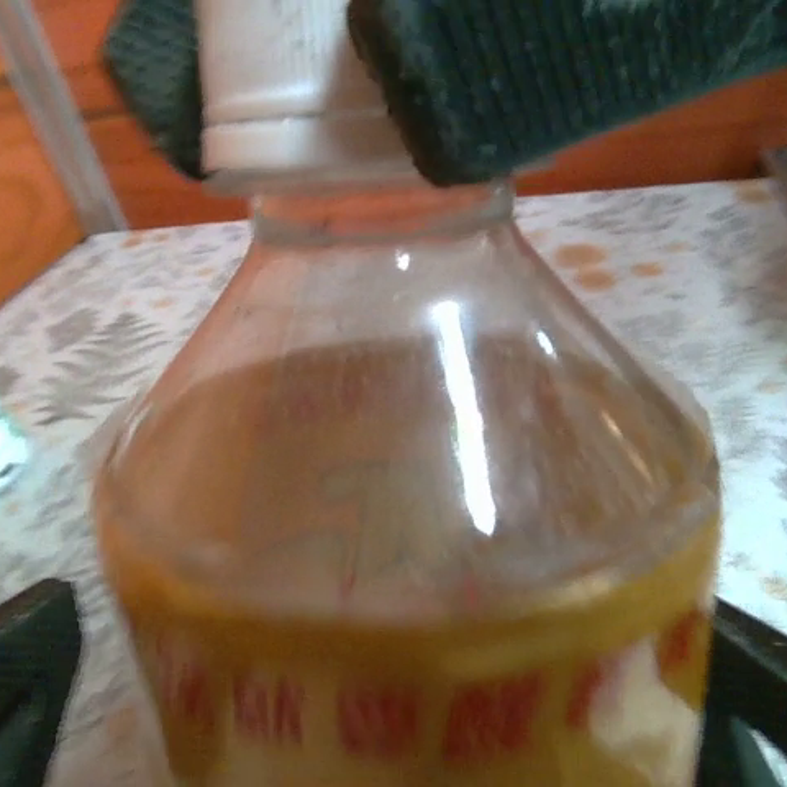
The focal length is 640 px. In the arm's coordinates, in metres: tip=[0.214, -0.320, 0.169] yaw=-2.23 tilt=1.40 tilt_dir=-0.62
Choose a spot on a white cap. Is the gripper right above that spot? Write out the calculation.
White cap: at (292, 102)
Going straight down, the gripper lands at: (358, 612)
Error right in the image ~ 0.011 m, ignoring height (the point only appears left of the landing spot because of the viewpoint)
Error up in the image ~ -0.003 m
Image right, in the arm's axes = (cos(yaw), sin(yaw)) = (cos(-2.23), sin(-2.23)) = (-0.612, -0.790)
Image up, in the arm's axes = (-sin(yaw), cos(yaw)) = (0.790, -0.612)
Move = error right * image right + error up * image up = 0.011 * (-0.612, -0.790) + (-0.003) * (0.790, -0.612) = (-0.009, -0.007) m
Target = tip + move = (0.214, -0.320) + (-0.009, -0.007) = (0.205, -0.327) m
Length of the move = sqrt((-0.009)**2 + (-0.007)**2) = 0.011 m
Lined up (within 0.02 m)? 0.011 < 0.02, so yes
